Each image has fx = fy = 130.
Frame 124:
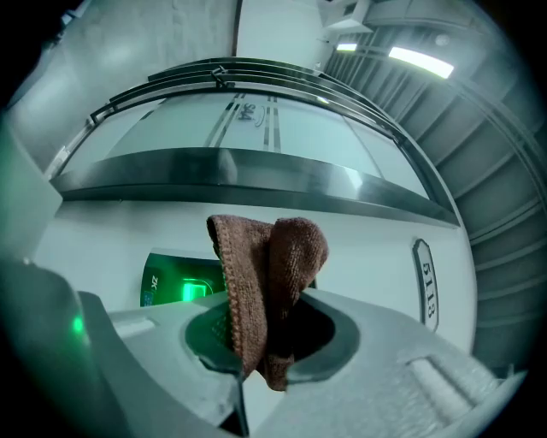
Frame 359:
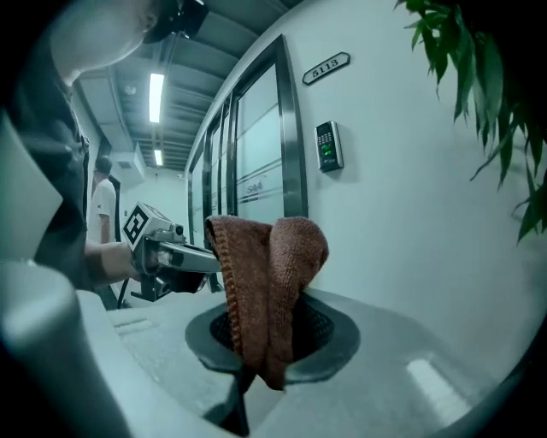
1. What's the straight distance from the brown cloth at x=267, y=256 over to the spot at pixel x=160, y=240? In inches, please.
8.5
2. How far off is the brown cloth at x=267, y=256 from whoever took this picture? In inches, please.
3.1
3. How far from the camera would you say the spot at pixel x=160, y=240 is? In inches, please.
7.0
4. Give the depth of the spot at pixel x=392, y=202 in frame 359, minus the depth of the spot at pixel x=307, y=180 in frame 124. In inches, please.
4.6
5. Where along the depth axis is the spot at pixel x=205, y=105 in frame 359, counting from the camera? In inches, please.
79.6
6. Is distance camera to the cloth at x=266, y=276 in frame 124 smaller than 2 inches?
nope
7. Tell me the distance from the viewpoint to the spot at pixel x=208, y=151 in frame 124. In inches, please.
7.1
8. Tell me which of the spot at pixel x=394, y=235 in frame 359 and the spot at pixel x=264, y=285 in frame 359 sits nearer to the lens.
spot at pixel x=264, y=285 in frame 359
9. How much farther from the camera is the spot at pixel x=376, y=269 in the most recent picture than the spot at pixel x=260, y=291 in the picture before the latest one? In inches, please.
10.8
